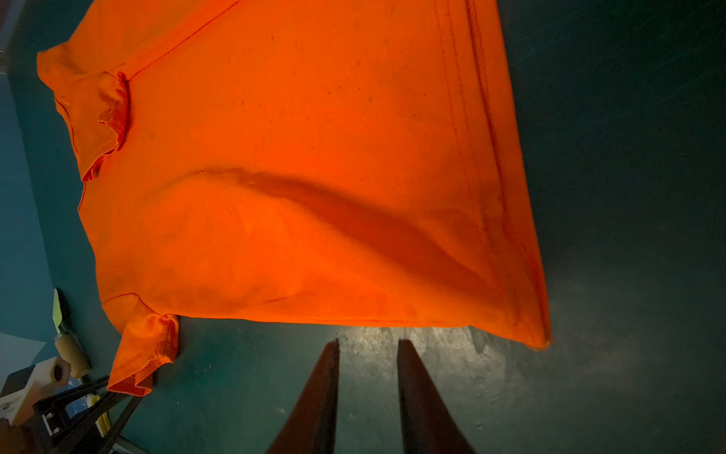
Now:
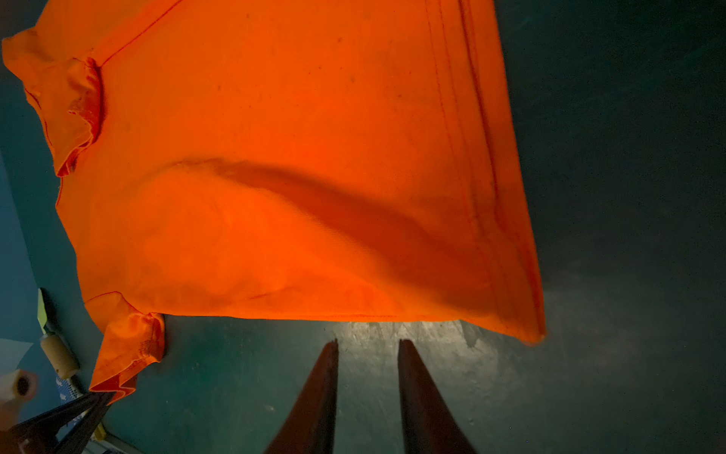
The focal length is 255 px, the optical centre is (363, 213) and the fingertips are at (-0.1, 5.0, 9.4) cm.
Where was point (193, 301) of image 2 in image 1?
[209, 303]
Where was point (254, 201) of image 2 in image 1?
[274, 209]
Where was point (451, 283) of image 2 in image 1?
[461, 291]
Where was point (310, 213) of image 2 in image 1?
[327, 222]
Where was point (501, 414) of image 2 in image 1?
[508, 419]
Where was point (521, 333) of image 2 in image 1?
[528, 338]
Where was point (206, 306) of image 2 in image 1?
[222, 309]
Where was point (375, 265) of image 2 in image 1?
[389, 272]
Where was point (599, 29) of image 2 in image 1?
[599, 60]
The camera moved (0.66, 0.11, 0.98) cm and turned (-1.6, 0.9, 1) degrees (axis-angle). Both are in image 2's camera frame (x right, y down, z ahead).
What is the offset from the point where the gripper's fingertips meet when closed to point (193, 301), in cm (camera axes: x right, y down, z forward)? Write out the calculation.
Match in image 1: (209, 303)
Lens distortion: small
Corrected for the turn = (209, 303) rotated by (1.6, -0.9, -1) degrees = (207, 299)
Disparity in x = 207 - 193 = 14 px
Pixels from centre = 207 - 363 = -156 px
Depth = (focal length * move right - pixels from centre * move ahead) / disparity = (255 * 0.66 - (-156) * 0.98) / 14 = (168.3 - (-152.88)) / 14 = 321.18 / 14 = 22.9 cm
Right of the camera ~ -15.4 cm
Down from the camera ~ 7.5 cm
Offset = (right, down, depth) - fingertips = (-15.4, 7.5, 22.9) - (-0.1, 5.0, 9.4) = (-15.3, 2.5, 13.5) cm
Between the fingers? no
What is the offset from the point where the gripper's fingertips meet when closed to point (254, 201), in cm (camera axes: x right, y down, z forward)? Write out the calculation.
Match in image 1: (274, 209)
Lens distortion: small
Corrected for the turn = (274, 209) rotated by (1.6, -0.9, -1) degrees = (269, 203)
Disparity in x = 269 - 254 = 15 px
Pixels from centre = 269 - 363 = -94 px
Depth = (focal length * move right - pixels from centre * move ahead) / disparity = (255 * 0.66 - (-94) * 0.98) / 15 = (168.3 - (-92.12)) / 15 = 260.42 / 15 = 17.4 cm
Right of the camera ~ -7.5 cm
Down from the camera ~ -0.7 cm
Offset = (right, down, depth) - fingertips = (-7.5, -0.7, 17.4) - (-0.1, 5.0, 9.4) = (-7.4, -5.7, 8.0) cm
Between the fingers? no
